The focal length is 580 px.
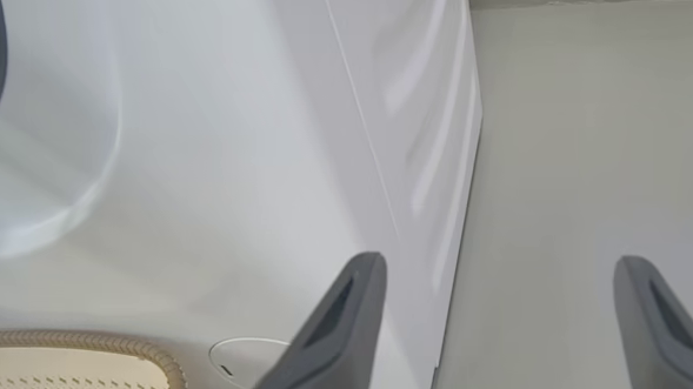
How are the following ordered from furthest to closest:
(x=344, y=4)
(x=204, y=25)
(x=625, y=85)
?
(x=625, y=85), (x=344, y=4), (x=204, y=25)

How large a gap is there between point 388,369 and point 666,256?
1.003 feet

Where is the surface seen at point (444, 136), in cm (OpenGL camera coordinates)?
(9.1, 5.3, -52.7)

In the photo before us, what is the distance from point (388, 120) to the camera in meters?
0.385

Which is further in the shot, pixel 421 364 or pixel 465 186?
pixel 465 186

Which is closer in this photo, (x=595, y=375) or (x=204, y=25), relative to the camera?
(x=204, y=25)

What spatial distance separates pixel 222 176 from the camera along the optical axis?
0.315m

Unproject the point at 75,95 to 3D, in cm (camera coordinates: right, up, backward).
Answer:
(-13.6, 5.1, -32.9)

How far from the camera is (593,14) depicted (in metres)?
0.920

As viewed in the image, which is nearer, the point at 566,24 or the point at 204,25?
the point at 204,25

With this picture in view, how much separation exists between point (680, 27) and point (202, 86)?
0.839 metres

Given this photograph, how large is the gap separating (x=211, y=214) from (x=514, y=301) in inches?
12.64

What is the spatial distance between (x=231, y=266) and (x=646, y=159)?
1.651 ft

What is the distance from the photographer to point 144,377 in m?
0.460

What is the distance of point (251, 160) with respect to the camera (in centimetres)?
30.2

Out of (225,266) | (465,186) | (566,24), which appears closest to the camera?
(225,266)

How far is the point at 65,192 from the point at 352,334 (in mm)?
345

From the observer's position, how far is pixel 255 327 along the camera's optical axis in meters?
0.416

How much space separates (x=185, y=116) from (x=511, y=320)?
36.0 centimetres

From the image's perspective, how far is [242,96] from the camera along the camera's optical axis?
0.895 ft

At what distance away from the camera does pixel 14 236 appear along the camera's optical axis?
1.401ft

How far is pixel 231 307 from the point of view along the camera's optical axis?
0.406 metres

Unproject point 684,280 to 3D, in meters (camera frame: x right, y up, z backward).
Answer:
(0.319, -0.084, -0.494)
